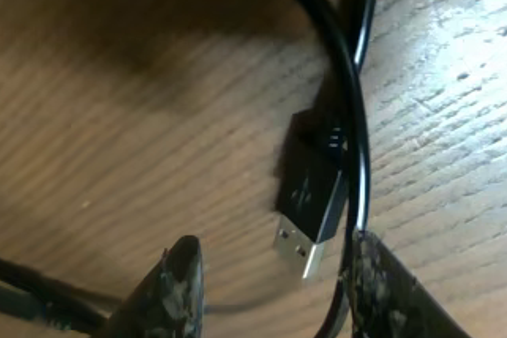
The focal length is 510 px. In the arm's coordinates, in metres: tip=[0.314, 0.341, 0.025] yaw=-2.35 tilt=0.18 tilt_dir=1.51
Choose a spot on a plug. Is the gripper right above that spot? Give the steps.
Plug: pixel (313, 193)
Spot straight below the gripper: (283, 201)
Offset right in the image: about 0.007 m
Offset up in the image: about 0.004 m
Image right, in the arm's axes = (cos(yaw), sin(yaw)) = (cos(-2.35), sin(-2.35)) = (-0.703, -0.711)
Image up, in the arm's axes = (-sin(yaw), cos(yaw)) = (0.711, -0.703)
Move = offset right * image right + offset up * image up = 0.007 * (-0.703, -0.711) + 0.004 * (0.711, -0.703) = (-0.002, -0.008) m
New position = tip + move = (0.314, 0.341) + (-0.002, -0.008) = (0.312, 0.333) m
Length of the move = sqrt((-0.002)^2 + (-0.008)^2) = 0.008 m
Lined up (within 0.02 m)? 0.008 < 0.02, so yes
